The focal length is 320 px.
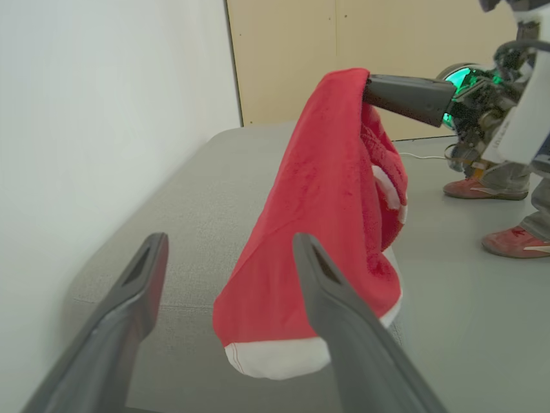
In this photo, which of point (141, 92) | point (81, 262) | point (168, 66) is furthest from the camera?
point (168, 66)

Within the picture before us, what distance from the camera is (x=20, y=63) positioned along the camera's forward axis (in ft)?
1.543

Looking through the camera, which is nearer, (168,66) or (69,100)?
(69,100)

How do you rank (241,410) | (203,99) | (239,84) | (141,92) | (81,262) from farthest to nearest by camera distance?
(239,84) > (203,99) > (141,92) > (81,262) > (241,410)

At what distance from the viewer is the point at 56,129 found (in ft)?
1.811

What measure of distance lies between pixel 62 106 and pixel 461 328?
0.968 meters

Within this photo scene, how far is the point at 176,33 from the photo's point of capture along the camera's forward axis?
101.1cm

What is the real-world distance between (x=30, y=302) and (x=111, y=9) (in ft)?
2.166

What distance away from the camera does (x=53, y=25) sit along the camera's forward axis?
532 millimetres

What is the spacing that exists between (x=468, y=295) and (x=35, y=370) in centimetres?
96.7

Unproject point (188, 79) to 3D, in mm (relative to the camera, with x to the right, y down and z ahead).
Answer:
(-311, -460, 1106)

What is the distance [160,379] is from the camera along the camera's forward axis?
1.709 ft

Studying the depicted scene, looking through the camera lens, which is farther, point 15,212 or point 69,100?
point 69,100

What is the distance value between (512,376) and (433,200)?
0.783 metres

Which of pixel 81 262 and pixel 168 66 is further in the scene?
pixel 168 66

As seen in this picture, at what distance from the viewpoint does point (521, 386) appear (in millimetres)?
621

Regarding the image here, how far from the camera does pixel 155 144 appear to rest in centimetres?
89.7

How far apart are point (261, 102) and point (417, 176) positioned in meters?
0.811

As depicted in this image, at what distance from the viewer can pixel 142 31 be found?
818 mm

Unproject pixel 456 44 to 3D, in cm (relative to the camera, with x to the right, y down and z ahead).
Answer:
(78.7, -70.5, 142.5)

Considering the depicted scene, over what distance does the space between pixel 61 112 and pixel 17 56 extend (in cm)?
11.8

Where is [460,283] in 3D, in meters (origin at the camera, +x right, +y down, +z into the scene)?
(0.482, 0.201, 0.884)

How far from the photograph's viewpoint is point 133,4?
0.766 m
